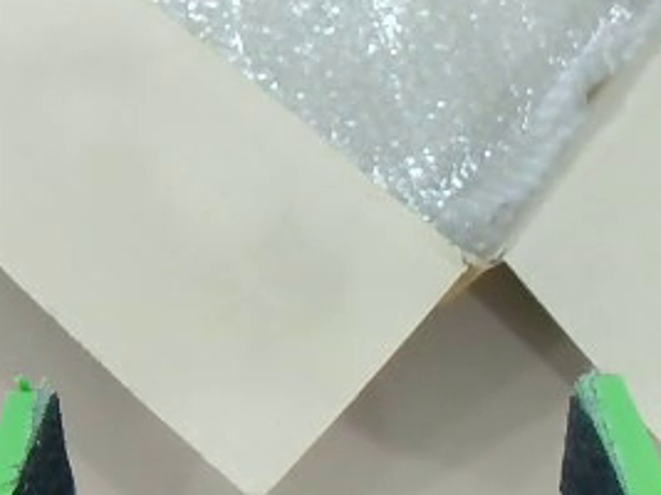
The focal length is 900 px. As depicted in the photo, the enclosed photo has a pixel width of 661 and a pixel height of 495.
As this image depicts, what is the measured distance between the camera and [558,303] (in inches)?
12.75

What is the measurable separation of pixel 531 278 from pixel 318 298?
78 millimetres

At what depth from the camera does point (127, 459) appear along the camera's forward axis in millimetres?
398

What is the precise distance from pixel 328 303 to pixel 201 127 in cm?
8.1

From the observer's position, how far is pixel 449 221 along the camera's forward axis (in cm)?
40.9

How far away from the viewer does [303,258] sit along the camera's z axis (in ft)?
1.081

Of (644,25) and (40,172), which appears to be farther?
(644,25)

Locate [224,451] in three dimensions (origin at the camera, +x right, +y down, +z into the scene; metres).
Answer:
(-0.041, 0.081, 0.345)

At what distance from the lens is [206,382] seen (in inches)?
13.49

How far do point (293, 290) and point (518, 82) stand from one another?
176 mm

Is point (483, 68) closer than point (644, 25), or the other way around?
point (644, 25)

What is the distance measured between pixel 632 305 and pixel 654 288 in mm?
13

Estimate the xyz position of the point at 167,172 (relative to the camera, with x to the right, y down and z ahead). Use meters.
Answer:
(-0.062, -0.028, 0.336)

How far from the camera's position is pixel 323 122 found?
0.423m

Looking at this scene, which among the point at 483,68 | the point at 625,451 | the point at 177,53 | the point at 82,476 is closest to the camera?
the point at 625,451

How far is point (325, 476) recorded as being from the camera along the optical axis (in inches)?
15.83

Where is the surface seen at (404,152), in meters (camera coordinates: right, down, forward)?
(0.035, -0.045, 0.422)

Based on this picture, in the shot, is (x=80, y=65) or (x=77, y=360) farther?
(x=77, y=360)

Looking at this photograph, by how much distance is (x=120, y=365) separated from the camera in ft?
1.143

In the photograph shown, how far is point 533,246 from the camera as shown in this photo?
316 millimetres

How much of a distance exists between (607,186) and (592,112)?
52 mm

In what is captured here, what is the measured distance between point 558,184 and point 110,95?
0.173 meters

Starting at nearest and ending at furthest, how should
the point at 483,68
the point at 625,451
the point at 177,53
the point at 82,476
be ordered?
the point at 625,451
the point at 177,53
the point at 82,476
the point at 483,68
